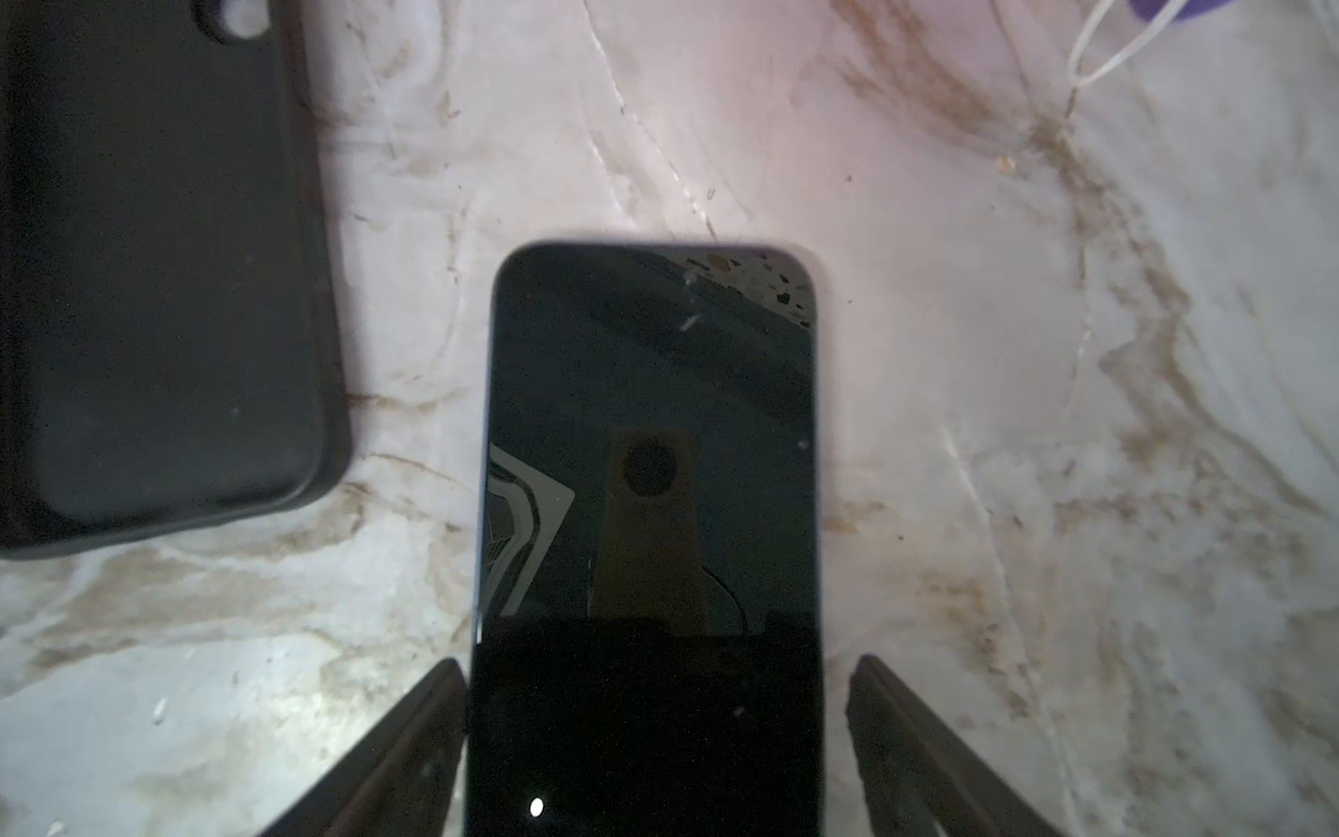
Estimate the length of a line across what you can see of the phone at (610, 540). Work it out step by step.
True size ≈ 7.0 cm
Edge pixels: (480, 539), (816, 543)
Size in the image = √((816 − 480)² + (543 − 539)²) = 336 px
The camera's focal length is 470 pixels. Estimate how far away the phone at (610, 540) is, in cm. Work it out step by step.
Distance = focal length × true size ÷ size in the image = 470 × 7.0 ÷ 336 = 9.8 cm
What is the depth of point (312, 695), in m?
0.099
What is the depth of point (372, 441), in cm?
10.6
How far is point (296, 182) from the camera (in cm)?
10.9
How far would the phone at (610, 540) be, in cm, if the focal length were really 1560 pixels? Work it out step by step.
Distance = focal length × true size ÷ size in the image = 1560 × 7.0 ÷ 336 = 32.5 cm
